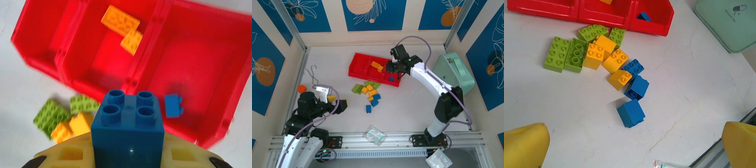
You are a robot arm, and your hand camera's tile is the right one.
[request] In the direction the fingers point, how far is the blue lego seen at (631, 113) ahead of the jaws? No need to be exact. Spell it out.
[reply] seventeen centimetres
